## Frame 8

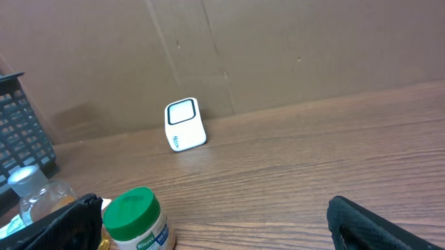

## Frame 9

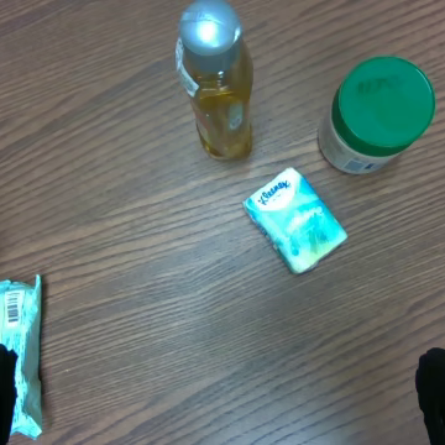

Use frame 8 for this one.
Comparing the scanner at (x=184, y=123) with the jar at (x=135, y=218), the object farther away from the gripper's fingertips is the scanner.
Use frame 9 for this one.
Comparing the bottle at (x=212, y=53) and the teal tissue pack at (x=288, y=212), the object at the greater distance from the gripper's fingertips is the teal tissue pack.
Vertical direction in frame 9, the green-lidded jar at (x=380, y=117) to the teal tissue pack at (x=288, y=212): down.
